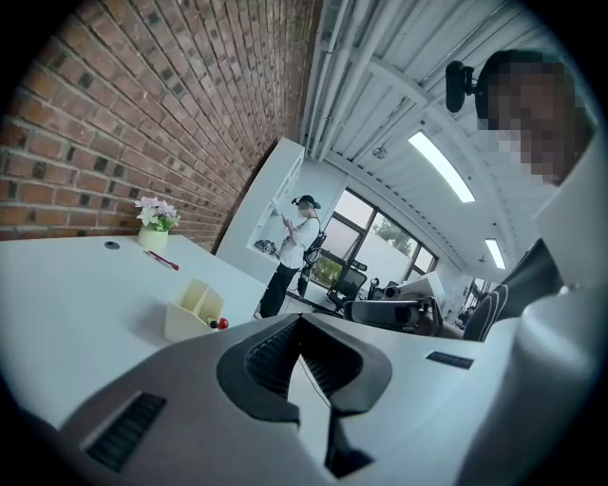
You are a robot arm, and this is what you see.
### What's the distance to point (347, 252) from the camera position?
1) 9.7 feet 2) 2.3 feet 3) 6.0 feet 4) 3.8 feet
1) 9.7 feet

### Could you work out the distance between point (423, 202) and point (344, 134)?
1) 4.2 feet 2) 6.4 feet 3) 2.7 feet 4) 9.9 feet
2) 6.4 feet

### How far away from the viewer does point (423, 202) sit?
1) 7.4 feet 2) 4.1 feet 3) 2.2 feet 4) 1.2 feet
1) 7.4 feet

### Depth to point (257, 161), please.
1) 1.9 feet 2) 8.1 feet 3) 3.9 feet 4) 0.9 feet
3) 3.9 feet

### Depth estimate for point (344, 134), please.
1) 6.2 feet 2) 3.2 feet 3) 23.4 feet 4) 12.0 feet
1) 6.2 feet

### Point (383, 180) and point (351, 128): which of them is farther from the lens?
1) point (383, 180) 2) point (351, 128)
1) point (383, 180)

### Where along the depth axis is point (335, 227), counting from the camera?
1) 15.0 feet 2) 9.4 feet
2) 9.4 feet

